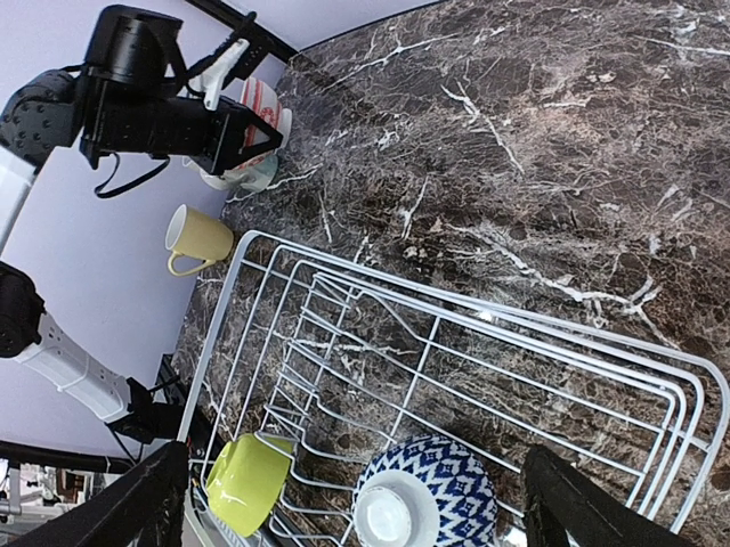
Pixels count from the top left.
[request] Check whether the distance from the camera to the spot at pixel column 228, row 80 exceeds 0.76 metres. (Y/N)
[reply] N.
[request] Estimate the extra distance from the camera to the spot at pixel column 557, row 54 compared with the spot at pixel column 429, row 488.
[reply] Approx. 0.090 metres.
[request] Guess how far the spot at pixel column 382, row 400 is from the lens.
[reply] Approx. 0.351 metres.
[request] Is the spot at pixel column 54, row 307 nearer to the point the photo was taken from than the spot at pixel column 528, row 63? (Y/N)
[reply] N.
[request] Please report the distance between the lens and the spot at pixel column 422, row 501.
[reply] Approx. 0.218 metres.
